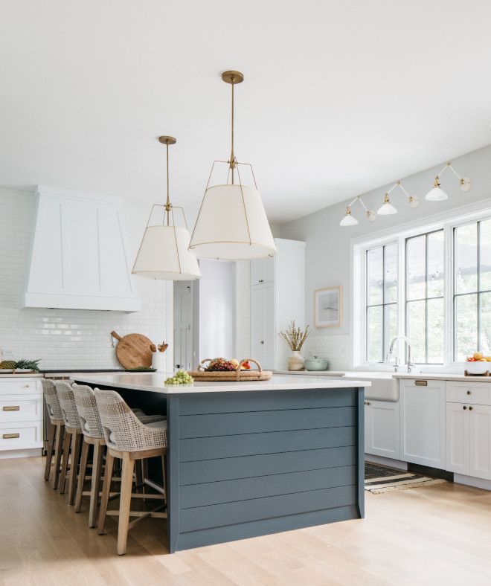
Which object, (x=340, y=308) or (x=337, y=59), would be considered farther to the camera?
(x=340, y=308)

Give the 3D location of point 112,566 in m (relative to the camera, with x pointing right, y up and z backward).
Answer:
(-0.67, -1.38, -2.94)

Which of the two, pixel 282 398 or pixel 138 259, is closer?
pixel 282 398

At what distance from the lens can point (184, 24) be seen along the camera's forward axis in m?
3.45

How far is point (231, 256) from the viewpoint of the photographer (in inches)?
159

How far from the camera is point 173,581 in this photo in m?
2.73

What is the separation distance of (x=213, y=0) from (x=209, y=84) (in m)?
0.99

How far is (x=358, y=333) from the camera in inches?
277

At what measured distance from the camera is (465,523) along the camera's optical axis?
373 centimetres

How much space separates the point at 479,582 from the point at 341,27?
10.1ft

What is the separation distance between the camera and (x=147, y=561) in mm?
2996

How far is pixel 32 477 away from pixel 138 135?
3.17m

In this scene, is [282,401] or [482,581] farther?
[282,401]

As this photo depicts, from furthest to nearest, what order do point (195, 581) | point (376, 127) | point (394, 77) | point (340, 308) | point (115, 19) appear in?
point (340, 308) > point (376, 127) > point (394, 77) > point (115, 19) > point (195, 581)

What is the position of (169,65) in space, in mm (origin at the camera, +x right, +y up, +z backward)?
(-513, 1535, -3918)

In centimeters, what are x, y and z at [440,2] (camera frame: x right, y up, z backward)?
(108, 161, -322)

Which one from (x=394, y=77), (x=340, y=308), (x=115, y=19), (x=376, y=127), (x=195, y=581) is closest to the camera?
(x=195, y=581)

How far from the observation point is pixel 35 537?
3.40 meters

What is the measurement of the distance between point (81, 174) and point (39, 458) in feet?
10.1

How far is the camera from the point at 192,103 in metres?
4.51

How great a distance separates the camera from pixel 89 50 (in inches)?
148

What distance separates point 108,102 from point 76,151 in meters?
1.23

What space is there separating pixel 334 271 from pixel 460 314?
203 cm
